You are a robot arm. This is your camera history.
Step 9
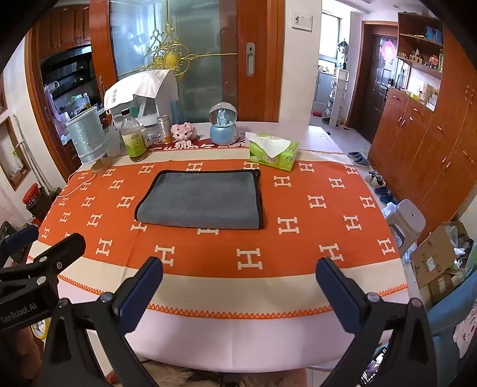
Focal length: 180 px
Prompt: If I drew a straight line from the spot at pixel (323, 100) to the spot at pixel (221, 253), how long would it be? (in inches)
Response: 137.7 in

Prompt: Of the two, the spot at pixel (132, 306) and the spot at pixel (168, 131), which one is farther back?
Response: the spot at pixel (168, 131)

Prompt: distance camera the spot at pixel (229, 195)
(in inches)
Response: 17.8 in

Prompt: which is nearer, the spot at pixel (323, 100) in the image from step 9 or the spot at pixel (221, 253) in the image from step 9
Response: the spot at pixel (221, 253) in the image from step 9

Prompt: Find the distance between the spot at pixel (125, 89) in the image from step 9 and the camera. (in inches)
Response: 20.5 in

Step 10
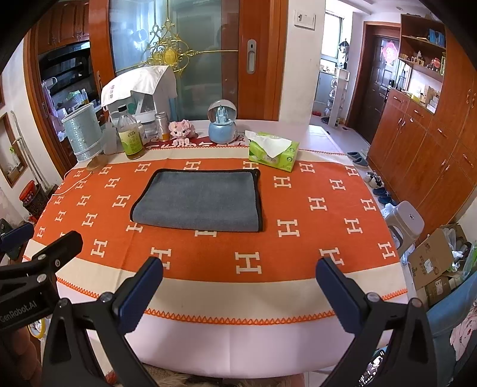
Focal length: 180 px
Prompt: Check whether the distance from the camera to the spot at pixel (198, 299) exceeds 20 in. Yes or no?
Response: no

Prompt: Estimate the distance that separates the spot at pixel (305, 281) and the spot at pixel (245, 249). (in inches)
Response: 5.4 in

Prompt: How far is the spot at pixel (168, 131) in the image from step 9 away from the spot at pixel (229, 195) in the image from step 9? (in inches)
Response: 16.3 in

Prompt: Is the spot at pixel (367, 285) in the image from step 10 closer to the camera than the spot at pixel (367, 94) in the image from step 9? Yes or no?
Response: yes

